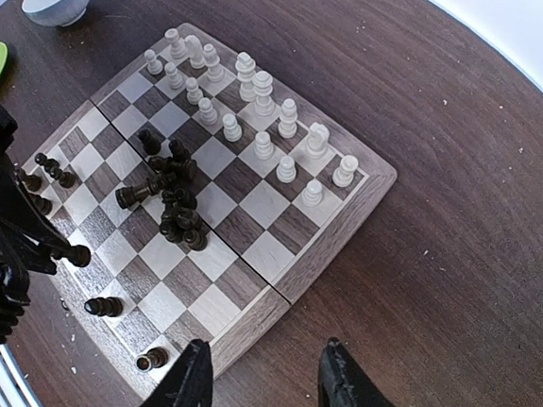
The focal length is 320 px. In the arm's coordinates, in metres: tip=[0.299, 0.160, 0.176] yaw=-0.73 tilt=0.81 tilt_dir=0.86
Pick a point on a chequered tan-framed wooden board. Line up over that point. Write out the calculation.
Chequered tan-framed wooden board: at (221, 295)
Spot straight below the gripper: (269, 329)
Gap right in the image: about -0.036 m
Gap up in the image: about 0.027 m
Image right, in the arm's axes = (cos(yaw), sin(yaw)) = (cos(-0.73), sin(-0.73)) = (0.745, -0.667)
Image up, in the arm's axes = (-sin(yaw), cos(yaw)) = (0.667, 0.745)
Move = gap right * image right + gap up * image up = -0.036 * (0.745, -0.667) + 0.027 * (0.667, 0.745) = (-0.009, 0.044) m
Goal = tip + move = (0.299, 0.160) + (-0.009, 0.044) = (0.290, 0.204) m
Distance to move = sqrt((-0.009)^2 + 0.044^2) = 0.045 m
Lined up already (within 0.02 m)? 0.045 >= 0.02, so no
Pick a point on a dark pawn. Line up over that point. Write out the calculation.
Dark pawn: at (99, 306)
Spot straight below the gripper: (269, 329)
Gap right in the image: about -0.121 m
Gap up in the image: about 0.011 m
Image right, in the arm's axes = (cos(yaw), sin(yaw)) = (cos(-0.73), sin(-0.73)) = (0.745, -0.667)
Image up, in the arm's axes = (-sin(yaw), cos(yaw)) = (0.667, 0.745)
Move = gap right * image right + gap up * image up = -0.121 * (0.745, -0.667) + 0.011 * (0.667, 0.745) = (-0.083, 0.089) m
Goal = tip + move = (0.299, 0.160) + (-0.083, 0.089) = (0.216, 0.249) m
Distance to move = sqrt((-0.083)^2 + 0.089^2) = 0.122 m
Lined up already (within 0.02 m)? 0.122 >= 0.02, so no
